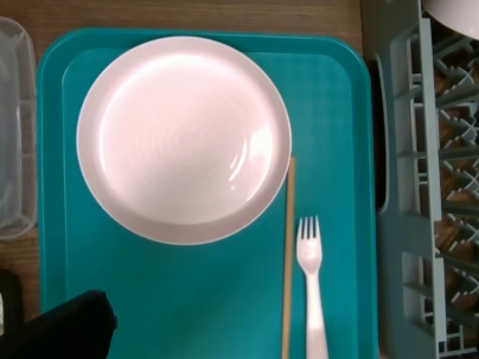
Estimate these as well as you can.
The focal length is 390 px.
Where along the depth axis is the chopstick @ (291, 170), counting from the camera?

37.5 cm.

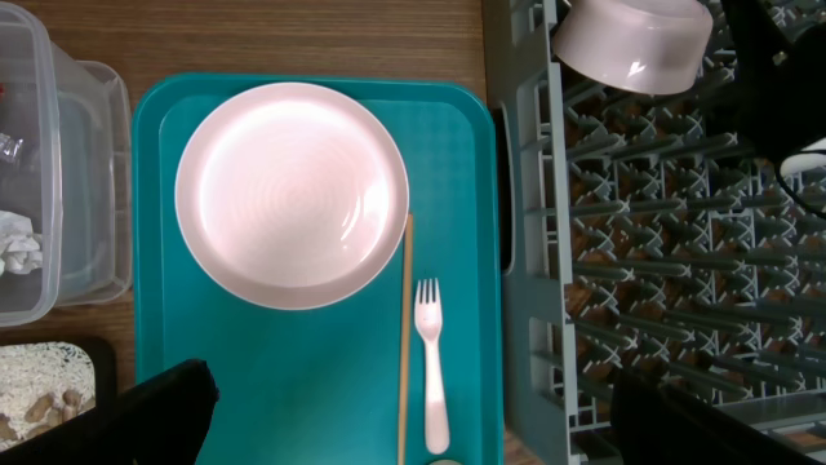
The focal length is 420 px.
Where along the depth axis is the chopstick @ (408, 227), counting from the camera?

37.6 cm.

